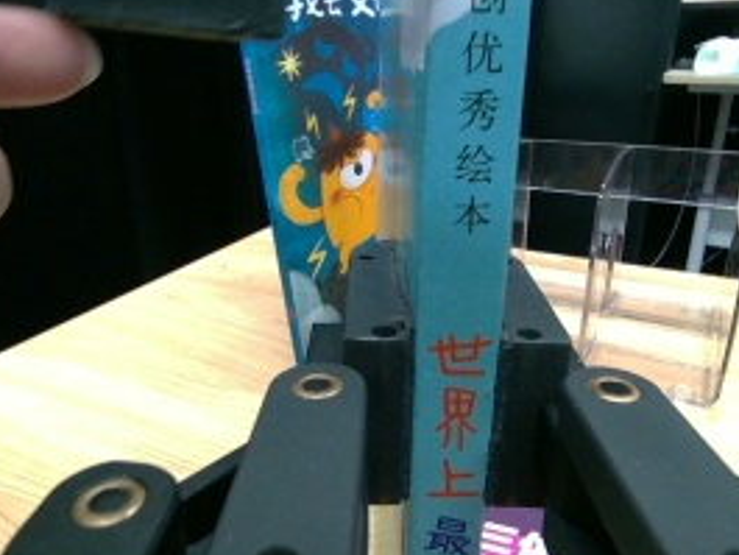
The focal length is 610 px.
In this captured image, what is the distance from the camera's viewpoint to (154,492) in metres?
0.058

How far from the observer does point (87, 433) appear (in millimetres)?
351

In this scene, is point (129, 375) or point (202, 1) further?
point (129, 375)

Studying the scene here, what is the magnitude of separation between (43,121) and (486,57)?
46.23 inches

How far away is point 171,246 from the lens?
136.9 centimetres

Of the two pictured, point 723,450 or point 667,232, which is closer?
point 723,450

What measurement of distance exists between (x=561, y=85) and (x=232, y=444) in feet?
5.841

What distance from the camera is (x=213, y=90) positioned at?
140.4 cm

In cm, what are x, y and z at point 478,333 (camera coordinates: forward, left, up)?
(7.5, -1.4, -0.7)

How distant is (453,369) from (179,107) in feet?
4.496

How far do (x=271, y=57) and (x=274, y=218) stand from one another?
88 millimetres

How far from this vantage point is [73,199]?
1136mm

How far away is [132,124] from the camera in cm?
122.1

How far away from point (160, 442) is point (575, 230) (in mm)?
1787

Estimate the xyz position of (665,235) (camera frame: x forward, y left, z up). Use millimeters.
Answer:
(1879, -927, 132)

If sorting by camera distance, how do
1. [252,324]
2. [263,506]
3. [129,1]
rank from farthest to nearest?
[252,324] > [129,1] > [263,506]

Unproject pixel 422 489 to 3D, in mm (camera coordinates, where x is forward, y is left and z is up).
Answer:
(83, -7, -29)

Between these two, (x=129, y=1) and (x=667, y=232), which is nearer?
(x=129, y=1)

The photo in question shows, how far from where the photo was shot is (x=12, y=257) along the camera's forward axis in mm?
1051

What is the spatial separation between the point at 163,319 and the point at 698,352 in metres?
0.401

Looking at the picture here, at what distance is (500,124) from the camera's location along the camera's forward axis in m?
0.067

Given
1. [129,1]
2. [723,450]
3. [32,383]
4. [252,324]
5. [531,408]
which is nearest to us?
[531,408]

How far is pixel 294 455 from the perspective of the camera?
0.201 feet
